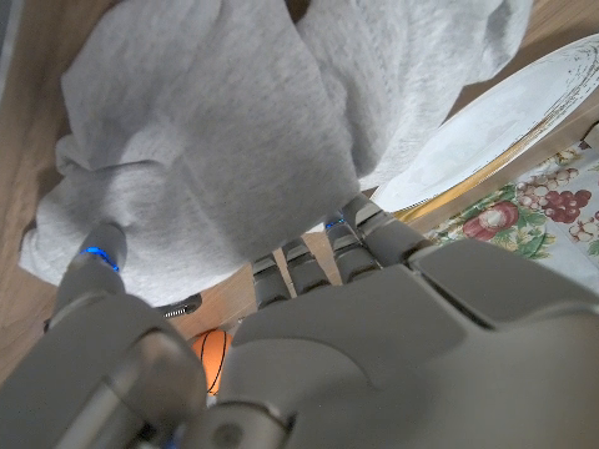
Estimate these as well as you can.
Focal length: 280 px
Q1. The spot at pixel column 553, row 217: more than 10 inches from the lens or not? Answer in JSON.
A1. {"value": true}

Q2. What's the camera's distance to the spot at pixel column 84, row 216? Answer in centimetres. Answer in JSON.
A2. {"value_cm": 11.7}

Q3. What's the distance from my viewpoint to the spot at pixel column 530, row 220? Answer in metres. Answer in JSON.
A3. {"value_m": 0.597}

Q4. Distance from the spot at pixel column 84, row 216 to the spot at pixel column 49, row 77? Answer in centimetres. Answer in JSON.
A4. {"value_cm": 5.2}

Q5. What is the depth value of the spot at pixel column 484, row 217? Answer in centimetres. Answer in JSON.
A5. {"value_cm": 63.4}

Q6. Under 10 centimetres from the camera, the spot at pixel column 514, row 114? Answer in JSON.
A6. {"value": false}

